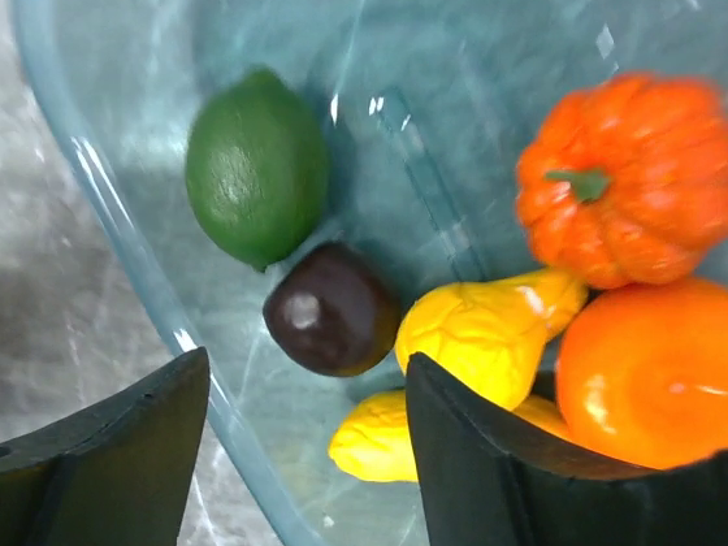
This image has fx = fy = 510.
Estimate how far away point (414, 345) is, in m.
0.223
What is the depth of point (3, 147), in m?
0.321
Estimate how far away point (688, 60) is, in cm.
21.7
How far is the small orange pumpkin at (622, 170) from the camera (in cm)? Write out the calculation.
True size: about 7.8 cm
Edge pixels: (622, 74), (622, 285)
Apparent size = 285 - 74 = 211 px
Distance from the camera = focal length * true size / apparent size = 510 * 7.8 / 211 = 18.9 cm
